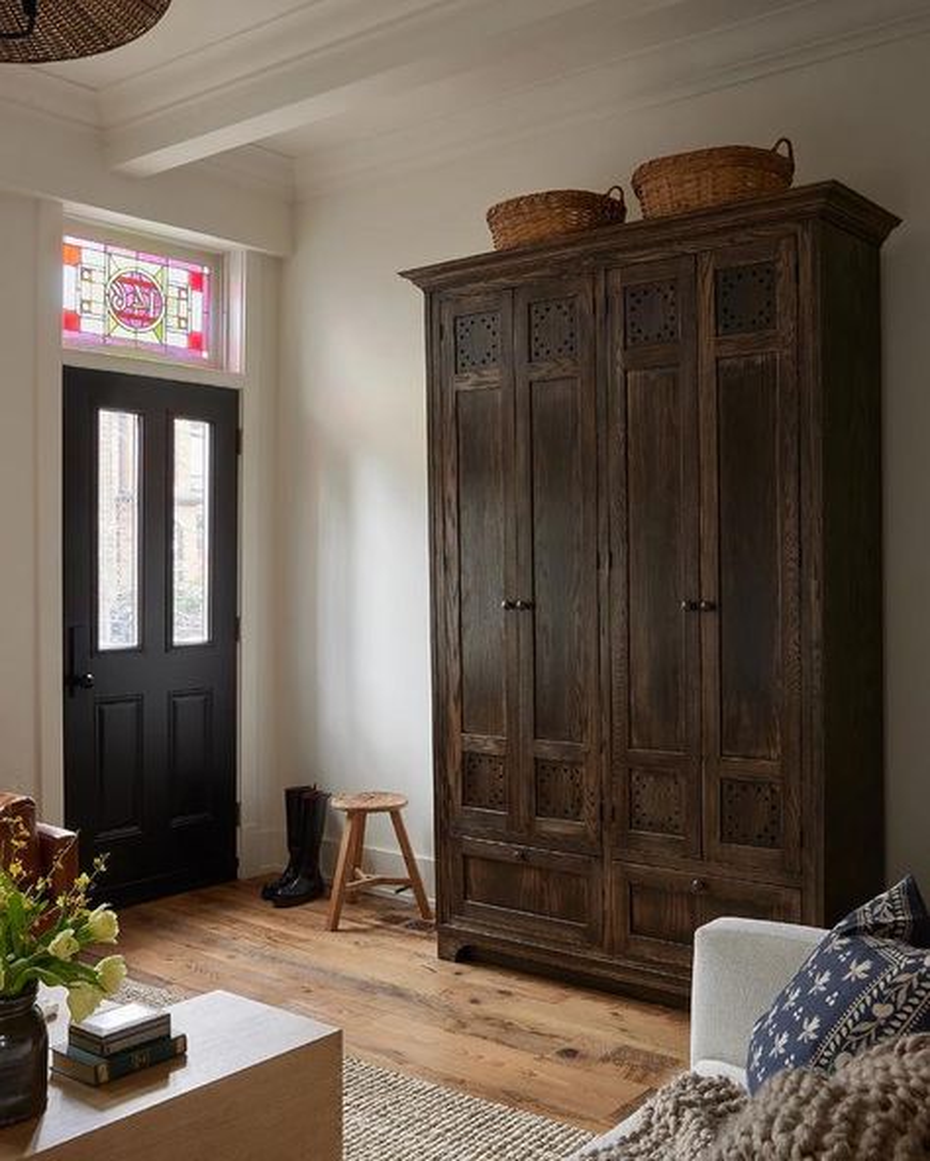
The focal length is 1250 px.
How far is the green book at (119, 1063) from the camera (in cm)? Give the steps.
Endpoints: (51, 1069), (185, 1055)
Real size ≈ 24.8 cm
Apparent size = sqrt((185 - 51)^2 + (1069 - 1055)^2) = 135 px
Depth = focal length * real size / apparent size = 1250 * 24.8 / 135 = 229.6 cm
